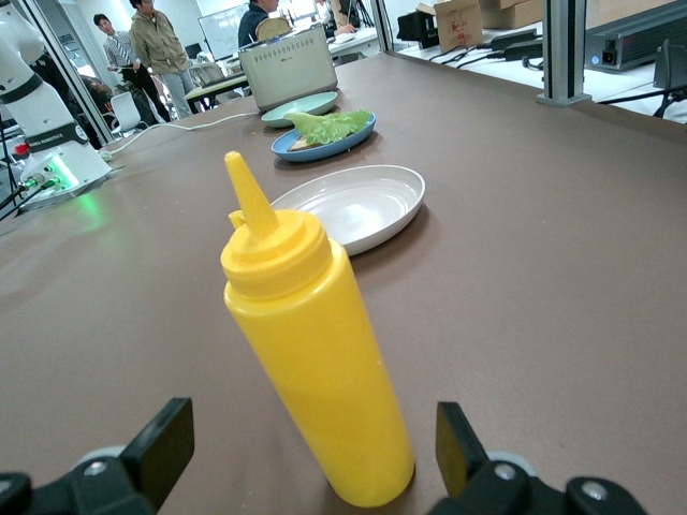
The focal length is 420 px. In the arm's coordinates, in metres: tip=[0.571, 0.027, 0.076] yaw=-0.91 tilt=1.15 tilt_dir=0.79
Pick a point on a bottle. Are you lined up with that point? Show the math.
Bottle: at (312, 355)
Spot straight below the gripper: (318, 410)
Offset right in the image: about 0.007 m
Offset up in the image: about -0.001 m
Image right, in the arm's axes = (cos(yaw), sin(yaw)) = (cos(-0.91), sin(-0.91)) = (0.614, -0.790)
Image up, in the arm's axes = (-sin(yaw), cos(yaw)) = (0.790, 0.614)
Move = offset right * image right + offset up * image up = 0.007 * (0.614, -0.790) + (-0.001) * (0.790, 0.614) = (0.004, -0.006) m
Goal = tip + move = (0.571, 0.027) + (0.004, -0.006) = (0.575, 0.021) m
Distance to move = sqrt(0.004^2 + (-0.006)^2) = 0.007 m
Lined up (within 0.02 m)? 0.007 < 0.02, so yes
